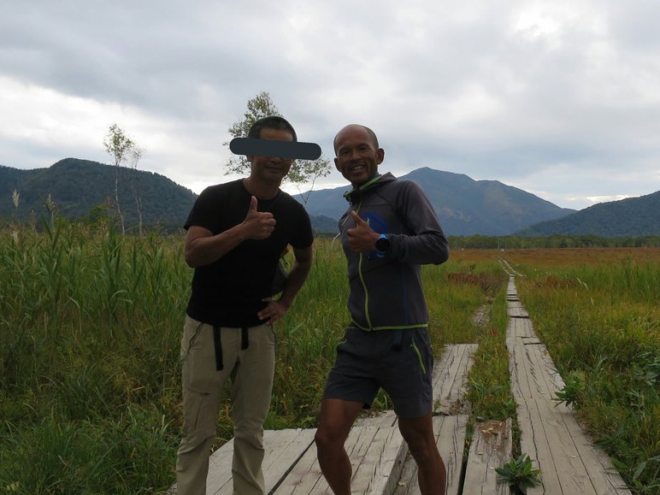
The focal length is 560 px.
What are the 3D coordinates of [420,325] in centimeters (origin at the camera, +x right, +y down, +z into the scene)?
(36, 31, 218)

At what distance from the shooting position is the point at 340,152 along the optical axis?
2.27 meters

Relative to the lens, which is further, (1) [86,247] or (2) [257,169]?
(1) [86,247]

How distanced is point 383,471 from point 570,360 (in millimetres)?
3197

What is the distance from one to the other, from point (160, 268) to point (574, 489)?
379 centimetres

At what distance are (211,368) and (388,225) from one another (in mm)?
907

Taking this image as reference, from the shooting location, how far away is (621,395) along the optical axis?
4066 millimetres

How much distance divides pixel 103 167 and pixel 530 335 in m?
65.4

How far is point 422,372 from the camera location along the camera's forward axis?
2164 millimetres

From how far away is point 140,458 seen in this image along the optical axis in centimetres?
303

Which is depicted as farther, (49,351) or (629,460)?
(49,351)

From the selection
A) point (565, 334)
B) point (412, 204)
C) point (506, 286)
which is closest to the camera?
point (412, 204)

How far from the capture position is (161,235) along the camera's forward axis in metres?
6.44

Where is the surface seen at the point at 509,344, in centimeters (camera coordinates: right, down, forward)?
(211, 115, 641)

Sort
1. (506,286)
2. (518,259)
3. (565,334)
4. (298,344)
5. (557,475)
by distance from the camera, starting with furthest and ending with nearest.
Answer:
(518,259)
(506,286)
(565,334)
(298,344)
(557,475)

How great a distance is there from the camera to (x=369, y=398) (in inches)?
87.9

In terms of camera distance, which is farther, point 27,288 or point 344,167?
point 27,288

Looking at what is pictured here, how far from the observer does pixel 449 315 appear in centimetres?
815

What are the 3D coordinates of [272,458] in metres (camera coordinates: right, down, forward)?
(-0.32, 1.20, 3.20)

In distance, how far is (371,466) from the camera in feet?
9.96

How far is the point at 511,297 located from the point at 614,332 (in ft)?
21.8

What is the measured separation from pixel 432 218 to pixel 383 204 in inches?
8.6

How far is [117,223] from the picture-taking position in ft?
21.2
